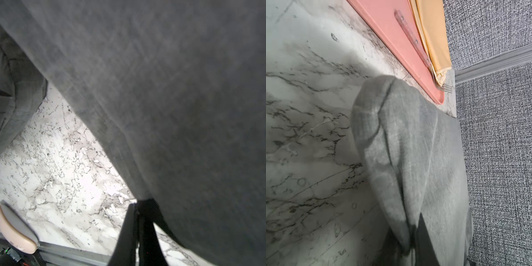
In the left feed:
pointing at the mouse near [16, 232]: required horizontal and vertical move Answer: It needs 226 mm left and 187 mm down.
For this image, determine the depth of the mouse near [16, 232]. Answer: Somewhere near 270 mm.
